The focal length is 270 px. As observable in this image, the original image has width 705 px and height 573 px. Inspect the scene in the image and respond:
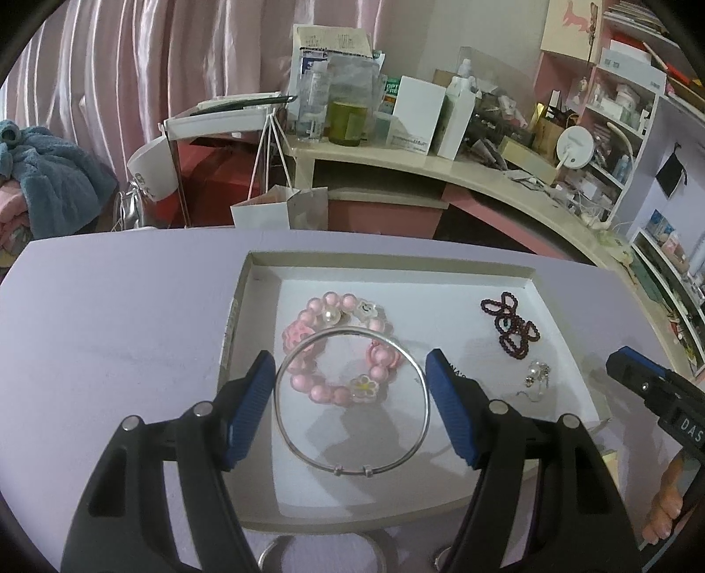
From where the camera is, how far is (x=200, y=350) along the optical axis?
0.17 meters

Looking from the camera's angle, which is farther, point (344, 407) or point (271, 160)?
point (271, 160)

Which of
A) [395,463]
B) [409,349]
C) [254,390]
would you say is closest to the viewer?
[254,390]

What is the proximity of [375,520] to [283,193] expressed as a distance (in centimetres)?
53.7

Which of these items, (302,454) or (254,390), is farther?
(302,454)

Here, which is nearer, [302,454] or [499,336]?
[302,454]

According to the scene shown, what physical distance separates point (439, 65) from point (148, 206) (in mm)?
1010

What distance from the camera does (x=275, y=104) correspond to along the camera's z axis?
41.8cm

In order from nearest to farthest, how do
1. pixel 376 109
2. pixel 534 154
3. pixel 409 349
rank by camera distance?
pixel 409 349 < pixel 376 109 < pixel 534 154

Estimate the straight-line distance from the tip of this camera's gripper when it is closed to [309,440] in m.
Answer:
0.06

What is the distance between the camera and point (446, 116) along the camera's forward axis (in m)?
0.56

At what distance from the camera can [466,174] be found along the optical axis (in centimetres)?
57.6

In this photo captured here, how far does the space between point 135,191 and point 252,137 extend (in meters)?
0.34

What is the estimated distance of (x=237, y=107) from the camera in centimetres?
42.7

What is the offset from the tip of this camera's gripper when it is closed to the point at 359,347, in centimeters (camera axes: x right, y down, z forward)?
(0.6, 0.7, 5.8)

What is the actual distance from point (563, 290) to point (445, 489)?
31.3 centimetres

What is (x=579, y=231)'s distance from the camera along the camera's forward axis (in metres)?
0.53

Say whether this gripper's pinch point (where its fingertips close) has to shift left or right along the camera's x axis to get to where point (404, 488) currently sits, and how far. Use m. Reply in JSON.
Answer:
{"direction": "right", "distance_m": 0.032}

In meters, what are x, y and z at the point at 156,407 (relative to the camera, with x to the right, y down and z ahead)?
(-0.129, 0.079, 0.131)

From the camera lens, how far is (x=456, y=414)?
0.07 metres

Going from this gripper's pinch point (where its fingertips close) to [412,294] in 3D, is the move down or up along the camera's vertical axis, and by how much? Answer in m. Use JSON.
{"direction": "up", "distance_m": 0.029}

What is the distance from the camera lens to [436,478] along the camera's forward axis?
0.13m

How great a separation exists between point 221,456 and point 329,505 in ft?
0.33

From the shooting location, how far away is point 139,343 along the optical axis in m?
0.16

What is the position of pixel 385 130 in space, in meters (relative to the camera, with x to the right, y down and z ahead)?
(0.081, -0.376, 0.567)

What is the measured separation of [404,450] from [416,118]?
2.144 ft

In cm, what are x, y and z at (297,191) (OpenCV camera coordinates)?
(-11.0, -19.4, 51.7)
